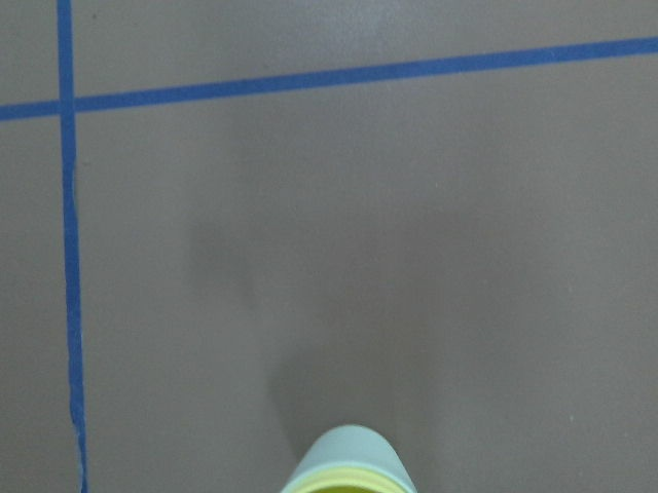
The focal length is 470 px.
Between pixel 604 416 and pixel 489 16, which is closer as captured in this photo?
pixel 604 416

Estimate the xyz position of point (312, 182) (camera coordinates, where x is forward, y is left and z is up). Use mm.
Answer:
(301, 11, 40)

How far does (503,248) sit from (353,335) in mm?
106

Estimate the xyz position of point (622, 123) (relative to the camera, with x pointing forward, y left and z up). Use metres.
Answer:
(0.291, -0.181, 0.075)

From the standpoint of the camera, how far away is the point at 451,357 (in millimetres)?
286

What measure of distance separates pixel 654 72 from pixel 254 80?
0.823ft

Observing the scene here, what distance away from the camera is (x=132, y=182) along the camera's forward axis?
309mm

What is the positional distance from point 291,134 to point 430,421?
0.197 meters

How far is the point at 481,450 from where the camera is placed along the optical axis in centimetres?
28.0

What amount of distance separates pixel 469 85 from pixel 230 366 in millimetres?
231

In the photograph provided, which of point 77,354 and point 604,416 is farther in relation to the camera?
point 77,354

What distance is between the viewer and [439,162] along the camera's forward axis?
0.973ft

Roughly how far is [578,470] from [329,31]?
309 mm

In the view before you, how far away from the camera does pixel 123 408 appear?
0.296 meters

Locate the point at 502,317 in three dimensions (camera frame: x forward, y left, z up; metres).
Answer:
(0.286, -0.104, -0.044)

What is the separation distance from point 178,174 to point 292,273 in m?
0.099

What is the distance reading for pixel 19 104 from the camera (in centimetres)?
31.8

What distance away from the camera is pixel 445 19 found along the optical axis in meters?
0.305

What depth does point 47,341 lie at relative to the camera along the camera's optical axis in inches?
11.93

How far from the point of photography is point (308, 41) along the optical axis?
0.309m

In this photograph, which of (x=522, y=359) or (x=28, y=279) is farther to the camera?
(x=28, y=279)
